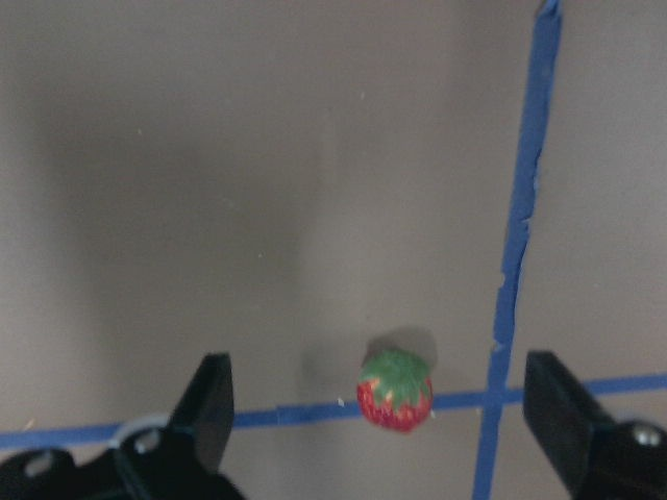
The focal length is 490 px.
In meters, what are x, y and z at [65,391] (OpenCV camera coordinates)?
(-0.118, 0.061, 0.208)

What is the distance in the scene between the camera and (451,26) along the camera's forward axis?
6.19 inches

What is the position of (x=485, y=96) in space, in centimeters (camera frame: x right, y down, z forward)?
(4.9, -5.2, 16.8)

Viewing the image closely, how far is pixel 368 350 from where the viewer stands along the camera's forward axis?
21.1 centimetres

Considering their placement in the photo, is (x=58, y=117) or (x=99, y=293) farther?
(x=99, y=293)

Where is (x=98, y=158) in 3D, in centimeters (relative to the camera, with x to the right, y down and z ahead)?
(-8.3, -3.1, 16.6)

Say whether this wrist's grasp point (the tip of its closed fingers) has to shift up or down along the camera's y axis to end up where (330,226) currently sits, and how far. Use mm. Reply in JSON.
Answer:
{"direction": "up", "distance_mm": 47}

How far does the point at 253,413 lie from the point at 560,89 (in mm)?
182

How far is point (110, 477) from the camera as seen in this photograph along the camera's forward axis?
0.309ft

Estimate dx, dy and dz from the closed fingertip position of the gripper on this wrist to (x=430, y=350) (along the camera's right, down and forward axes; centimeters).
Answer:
(2.8, 0.6, 5.5)

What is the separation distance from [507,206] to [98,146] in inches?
5.83

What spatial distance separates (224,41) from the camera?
0.504 ft

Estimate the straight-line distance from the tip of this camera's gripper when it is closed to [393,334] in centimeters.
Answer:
5.0

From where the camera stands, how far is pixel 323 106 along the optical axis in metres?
0.165

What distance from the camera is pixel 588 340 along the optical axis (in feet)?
0.717

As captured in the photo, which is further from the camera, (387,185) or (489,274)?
(489,274)

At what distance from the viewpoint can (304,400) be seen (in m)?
0.220

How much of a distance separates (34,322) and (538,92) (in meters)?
0.208

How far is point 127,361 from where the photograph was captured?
0.667ft

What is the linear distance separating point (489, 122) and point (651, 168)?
6.9 centimetres

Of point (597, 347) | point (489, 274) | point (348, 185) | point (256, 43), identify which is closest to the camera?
point (256, 43)

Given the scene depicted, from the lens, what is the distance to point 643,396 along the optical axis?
23.8 centimetres

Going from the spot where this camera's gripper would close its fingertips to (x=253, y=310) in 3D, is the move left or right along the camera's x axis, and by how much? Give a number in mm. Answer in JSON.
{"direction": "left", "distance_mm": 47}

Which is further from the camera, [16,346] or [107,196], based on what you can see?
[16,346]

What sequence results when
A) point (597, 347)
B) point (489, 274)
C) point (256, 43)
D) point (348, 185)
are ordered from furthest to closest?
point (597, 347) > point (489, 274) > point (348, 185) > point (256, 43)

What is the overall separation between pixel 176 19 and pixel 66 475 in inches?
5.03

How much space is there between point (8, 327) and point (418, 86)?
181 mm
